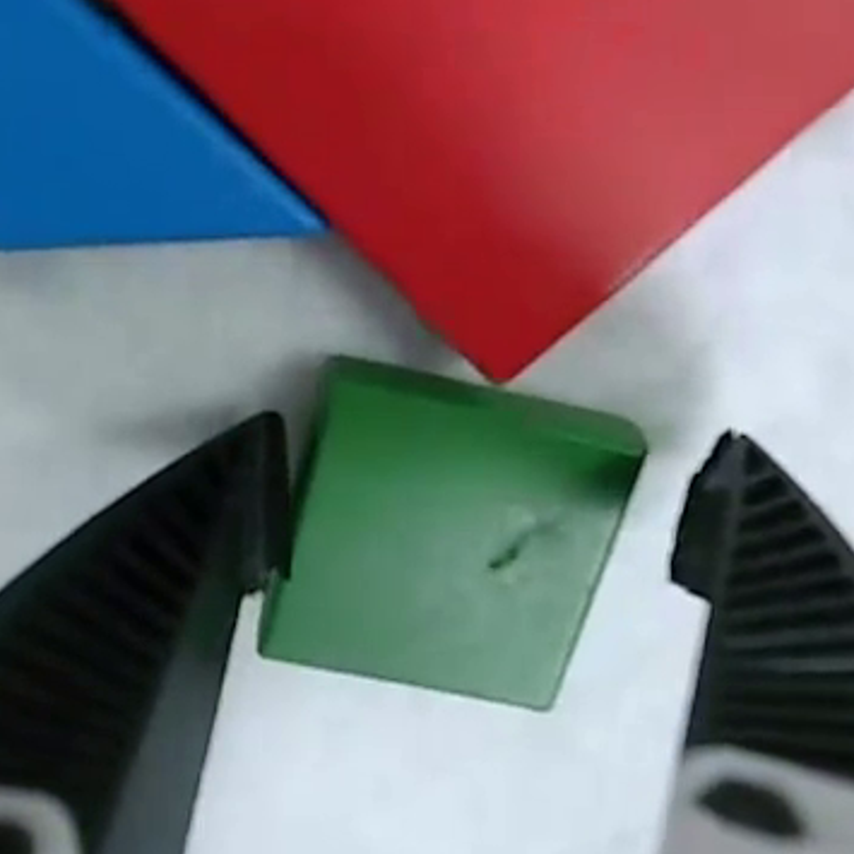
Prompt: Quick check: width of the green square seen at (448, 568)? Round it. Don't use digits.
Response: three centimetres

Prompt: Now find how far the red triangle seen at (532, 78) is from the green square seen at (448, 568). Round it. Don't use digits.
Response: five centimetres

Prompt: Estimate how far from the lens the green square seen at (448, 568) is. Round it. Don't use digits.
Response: twelve centimetres

